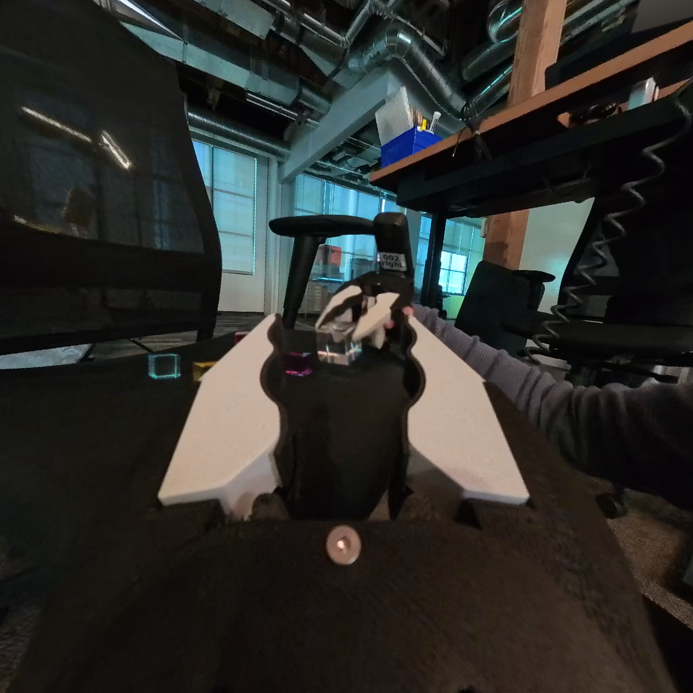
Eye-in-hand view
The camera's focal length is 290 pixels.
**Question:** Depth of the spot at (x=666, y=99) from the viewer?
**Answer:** 54.9 centimetres.

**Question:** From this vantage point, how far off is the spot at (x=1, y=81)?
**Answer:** 35.0 centimetres.

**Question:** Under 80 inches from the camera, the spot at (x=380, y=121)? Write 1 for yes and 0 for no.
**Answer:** 1

